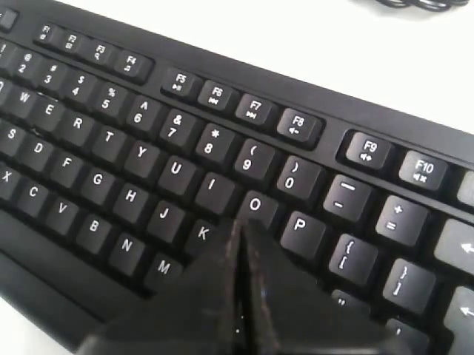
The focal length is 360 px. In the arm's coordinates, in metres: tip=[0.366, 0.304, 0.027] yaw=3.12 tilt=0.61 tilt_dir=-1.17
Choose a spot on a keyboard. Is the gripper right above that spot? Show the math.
Keyboard: at (142, 137)
Spot straight below the gripper: (253, 261)
Error right in the picture ≈ -0.054 m
Error up in the picture ≈ 0.053 m
Picture right, in the arm's axes = (cos(yaw), sin(yaw)) = (cos(3.12), sin(3.12)) = (-1.000, 0.022)
Picture up, in the arm's axes = (-sin(yaw), cos(yaw)) = (-0.022, -1.000)
Move = error right × picture right + error up × picture up = -0.054 × (-1.000, 0.022) + 0.053 × (-0.022, -1.000) = (0.053, -0.054) m
New position = tip + move = (0.366, 0.304) + (0.053, -0.054) = (0.419, 0.250) m
Distance to move = √(0.053² + (-0.054)²) = 0.076 m
Lined up (within 0.02 m)? 0.076 ≥ 0.02, so no
